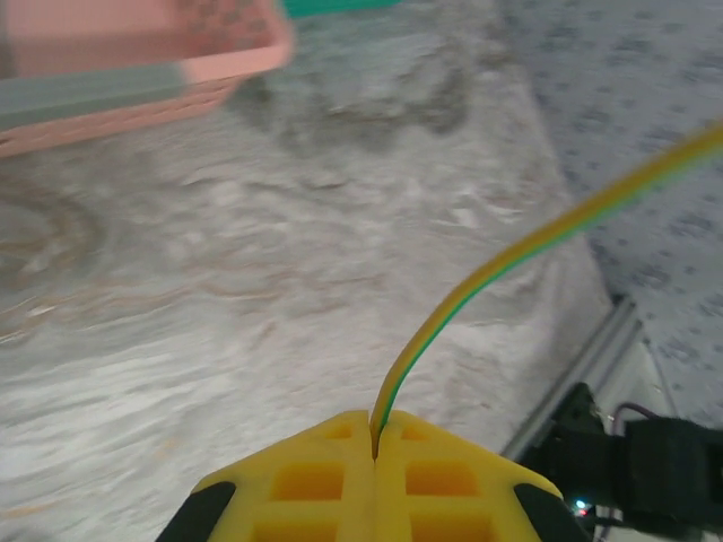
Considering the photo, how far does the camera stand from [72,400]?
209 millimetres

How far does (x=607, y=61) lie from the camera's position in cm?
55.3

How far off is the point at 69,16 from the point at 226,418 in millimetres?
236

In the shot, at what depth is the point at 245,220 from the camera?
0.283m

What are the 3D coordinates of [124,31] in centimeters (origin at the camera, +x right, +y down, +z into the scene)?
(-14.0, -13.9, 25.3)

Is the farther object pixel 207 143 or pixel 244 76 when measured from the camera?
pixel 207 143

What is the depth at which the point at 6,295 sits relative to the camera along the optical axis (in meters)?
0.201

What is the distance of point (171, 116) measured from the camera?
25.6cm

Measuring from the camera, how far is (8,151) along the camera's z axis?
203 millimetres

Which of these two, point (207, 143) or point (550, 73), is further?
point (550, 73)

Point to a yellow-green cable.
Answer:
(514, 251)

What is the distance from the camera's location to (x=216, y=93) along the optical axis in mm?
249

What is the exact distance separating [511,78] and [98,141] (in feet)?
1.542

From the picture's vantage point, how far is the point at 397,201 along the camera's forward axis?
37.2 centimetres

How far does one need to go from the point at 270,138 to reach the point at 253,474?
274mm

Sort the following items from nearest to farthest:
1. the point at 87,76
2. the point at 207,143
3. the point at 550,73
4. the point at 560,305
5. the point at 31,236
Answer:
1. the point at 87,76
2. the point at 31,236
3. the point at 207,143
4. the point at 560,305
5. the point at 550,73

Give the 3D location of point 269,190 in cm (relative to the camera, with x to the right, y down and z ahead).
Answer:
(-6.6, -5.5, 29.8)

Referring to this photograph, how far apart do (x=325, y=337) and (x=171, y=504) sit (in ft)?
0.427
